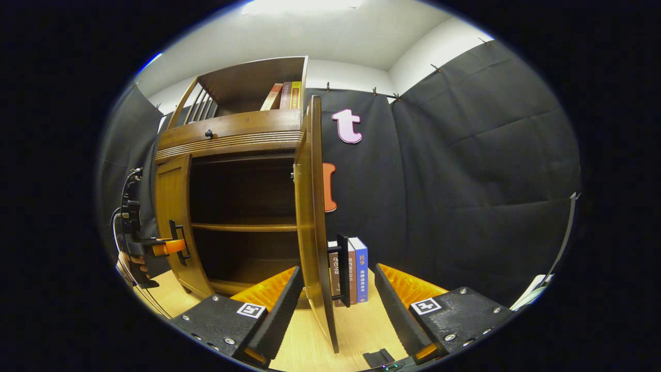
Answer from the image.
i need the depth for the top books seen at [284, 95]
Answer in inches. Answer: 24.9 inches
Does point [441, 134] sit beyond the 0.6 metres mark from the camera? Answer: yes
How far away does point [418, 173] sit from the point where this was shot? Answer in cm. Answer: 98.2 centimetres
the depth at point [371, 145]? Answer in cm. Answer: 109.3 centimetres
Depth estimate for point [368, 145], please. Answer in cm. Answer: 109.3 centimetres
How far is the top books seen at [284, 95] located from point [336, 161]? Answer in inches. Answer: 22.5 inches
